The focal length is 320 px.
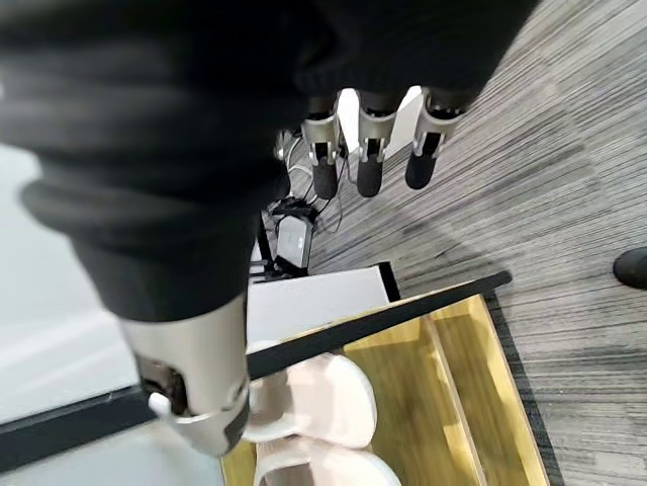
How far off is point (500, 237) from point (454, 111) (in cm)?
59.2

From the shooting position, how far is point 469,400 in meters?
0.609

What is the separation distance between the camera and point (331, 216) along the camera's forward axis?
1036mm

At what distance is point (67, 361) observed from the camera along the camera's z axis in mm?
423

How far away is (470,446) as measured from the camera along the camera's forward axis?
0.454 meters

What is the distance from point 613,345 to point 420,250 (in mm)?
392

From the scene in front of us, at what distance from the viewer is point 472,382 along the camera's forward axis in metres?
0.606

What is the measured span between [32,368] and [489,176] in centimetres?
82.6

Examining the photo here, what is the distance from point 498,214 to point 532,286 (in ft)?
0.504

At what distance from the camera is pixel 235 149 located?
0.162ft

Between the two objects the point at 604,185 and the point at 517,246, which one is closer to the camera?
the point at 604,185

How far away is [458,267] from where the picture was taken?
0.725 meters

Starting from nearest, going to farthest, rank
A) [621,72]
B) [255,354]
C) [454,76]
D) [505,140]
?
[454,76], [255,354], [621,72], [505,140]

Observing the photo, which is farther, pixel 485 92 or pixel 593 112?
pixel 485 92

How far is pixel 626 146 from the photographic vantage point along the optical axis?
494 mm

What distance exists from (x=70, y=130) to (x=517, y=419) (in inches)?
28.89

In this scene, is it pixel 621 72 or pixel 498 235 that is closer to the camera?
pixel 621 72

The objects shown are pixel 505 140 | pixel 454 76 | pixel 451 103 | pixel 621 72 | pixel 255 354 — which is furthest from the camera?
pixel 505 140

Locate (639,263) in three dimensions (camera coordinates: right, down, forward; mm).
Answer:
(507, 4, 478)

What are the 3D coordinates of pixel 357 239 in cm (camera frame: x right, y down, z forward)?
(15.2, -6.4, 95.9)

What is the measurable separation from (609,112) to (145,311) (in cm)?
72.7

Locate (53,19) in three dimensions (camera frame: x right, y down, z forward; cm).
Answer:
(-2.9, -2.7, 3.5)

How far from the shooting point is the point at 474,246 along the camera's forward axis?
2.273 ft
